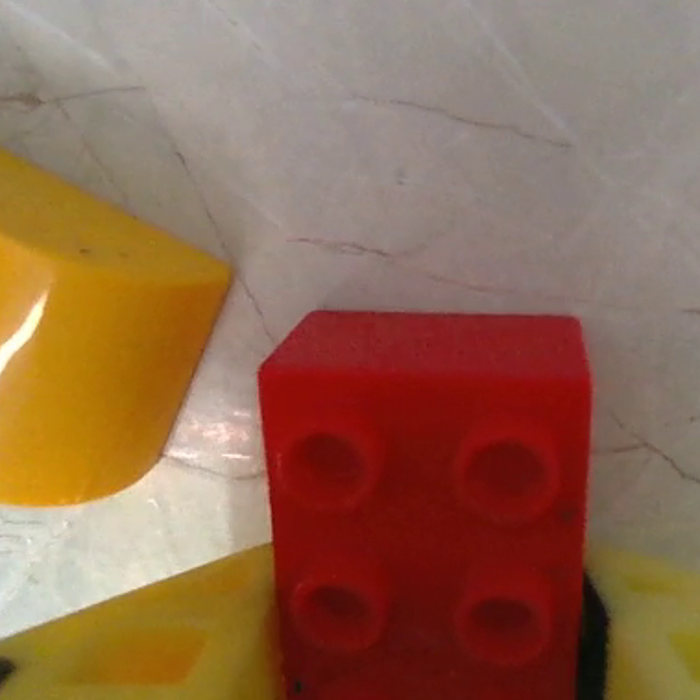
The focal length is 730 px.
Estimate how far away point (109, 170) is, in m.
0.084
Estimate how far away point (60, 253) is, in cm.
7.1
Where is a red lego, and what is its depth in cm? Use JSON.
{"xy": [427, 434], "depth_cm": 6.9}
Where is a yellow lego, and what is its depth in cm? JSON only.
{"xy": [24, 324], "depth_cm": 7.1}
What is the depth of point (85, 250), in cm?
7.3
